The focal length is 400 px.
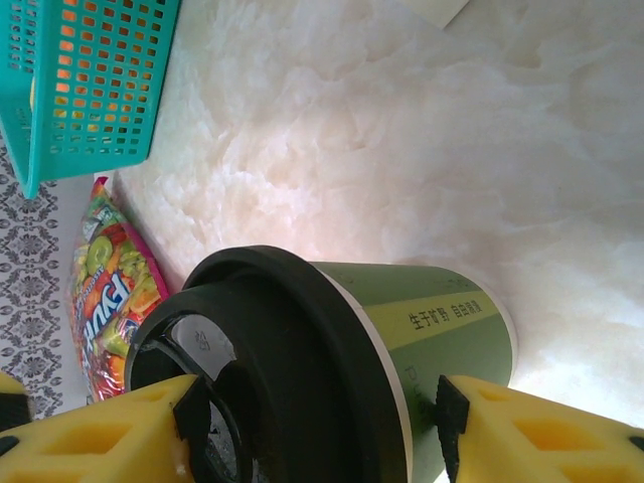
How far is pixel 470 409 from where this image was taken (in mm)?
75

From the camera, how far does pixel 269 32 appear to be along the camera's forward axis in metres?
0.26

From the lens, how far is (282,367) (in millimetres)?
74

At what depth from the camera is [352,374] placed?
74 millimetres

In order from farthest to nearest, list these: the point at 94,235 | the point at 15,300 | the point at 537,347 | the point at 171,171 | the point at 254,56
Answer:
the point at 15,300, the point at 94,235, the point at 171,171, the point at 254,56, the point at 537,347

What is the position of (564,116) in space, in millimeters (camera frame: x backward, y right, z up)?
(-143, 88, 47)

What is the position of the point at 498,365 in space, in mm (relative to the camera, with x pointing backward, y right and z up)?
(-128, 57, -39)

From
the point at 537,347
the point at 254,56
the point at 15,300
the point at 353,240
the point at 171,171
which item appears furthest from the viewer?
the point at 15,300

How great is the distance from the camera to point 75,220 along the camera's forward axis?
59.1cm

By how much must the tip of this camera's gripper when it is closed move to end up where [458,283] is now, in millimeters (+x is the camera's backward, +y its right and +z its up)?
(-53, 50, 21)

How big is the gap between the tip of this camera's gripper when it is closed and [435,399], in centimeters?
2.7

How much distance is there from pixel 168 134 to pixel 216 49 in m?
0.10

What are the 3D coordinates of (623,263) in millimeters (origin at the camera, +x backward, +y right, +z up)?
(-133, 102, -6)

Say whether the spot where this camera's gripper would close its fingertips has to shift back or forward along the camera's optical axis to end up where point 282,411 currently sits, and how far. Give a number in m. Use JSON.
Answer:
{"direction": "back", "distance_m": 0.023}

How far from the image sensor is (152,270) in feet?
1.24

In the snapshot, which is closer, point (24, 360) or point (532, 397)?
point (532, 397)

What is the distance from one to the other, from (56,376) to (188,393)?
65.5 cm

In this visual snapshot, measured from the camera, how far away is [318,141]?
234mm

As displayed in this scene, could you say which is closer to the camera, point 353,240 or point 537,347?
point 537,347

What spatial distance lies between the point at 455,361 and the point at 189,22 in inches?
14.03

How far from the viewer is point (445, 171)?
17.7cm

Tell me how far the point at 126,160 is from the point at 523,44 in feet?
1.20

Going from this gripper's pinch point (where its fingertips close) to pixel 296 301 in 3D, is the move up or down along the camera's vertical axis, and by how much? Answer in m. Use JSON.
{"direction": "up", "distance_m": 0.023}

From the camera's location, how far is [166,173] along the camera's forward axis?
382 millimetres

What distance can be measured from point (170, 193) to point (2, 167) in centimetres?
32.4

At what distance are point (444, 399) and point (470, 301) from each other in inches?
2.11

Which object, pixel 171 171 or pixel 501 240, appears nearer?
pixel 501 240
